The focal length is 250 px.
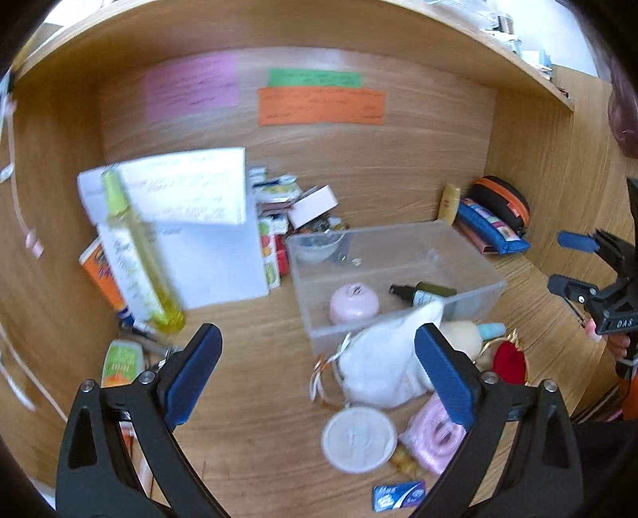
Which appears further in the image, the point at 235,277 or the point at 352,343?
the point at 235,277

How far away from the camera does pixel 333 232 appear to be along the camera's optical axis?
331mm

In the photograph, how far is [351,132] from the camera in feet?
1.19

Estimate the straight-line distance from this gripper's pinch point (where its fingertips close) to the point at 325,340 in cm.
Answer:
8.9

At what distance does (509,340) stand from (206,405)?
362mm

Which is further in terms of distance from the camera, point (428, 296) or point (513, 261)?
point (513, 261)

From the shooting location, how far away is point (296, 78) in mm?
284

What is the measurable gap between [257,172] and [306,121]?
4.55 inches

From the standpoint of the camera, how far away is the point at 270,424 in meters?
0.19

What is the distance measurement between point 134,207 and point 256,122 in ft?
0.69

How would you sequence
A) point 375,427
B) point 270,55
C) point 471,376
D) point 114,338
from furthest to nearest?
point 270,55 → point 114,338 → point 375,427 → point 471,376

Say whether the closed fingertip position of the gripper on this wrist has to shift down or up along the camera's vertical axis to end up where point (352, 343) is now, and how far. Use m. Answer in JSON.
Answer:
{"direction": "down", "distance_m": 0.037}

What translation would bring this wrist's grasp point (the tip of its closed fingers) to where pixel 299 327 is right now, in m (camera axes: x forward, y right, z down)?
(0.162, -0.024, 0.049)

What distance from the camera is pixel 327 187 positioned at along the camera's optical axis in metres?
0.34

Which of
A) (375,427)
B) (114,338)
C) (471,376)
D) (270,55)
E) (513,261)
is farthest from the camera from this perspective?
(513,261)

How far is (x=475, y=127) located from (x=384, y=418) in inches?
22.50

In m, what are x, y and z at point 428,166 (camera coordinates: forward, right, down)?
(0.441, 0.224, -0.190)

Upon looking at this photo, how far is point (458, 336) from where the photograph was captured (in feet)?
0.67

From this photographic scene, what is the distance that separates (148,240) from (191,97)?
0.20 metres

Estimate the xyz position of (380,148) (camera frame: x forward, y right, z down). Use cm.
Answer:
(39.2, 10.8, -19.6)

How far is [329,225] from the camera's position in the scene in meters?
0.38

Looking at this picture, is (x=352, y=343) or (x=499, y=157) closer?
(x=352, y=343)

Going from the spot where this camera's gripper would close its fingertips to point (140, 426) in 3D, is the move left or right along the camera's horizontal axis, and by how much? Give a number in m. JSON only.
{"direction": "left", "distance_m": 0.048}

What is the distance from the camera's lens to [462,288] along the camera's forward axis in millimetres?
332

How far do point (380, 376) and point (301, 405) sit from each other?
3.46 inches

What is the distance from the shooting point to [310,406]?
21.2cm

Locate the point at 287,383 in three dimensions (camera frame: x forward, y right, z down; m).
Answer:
(0.232, -0.033, 0.129)
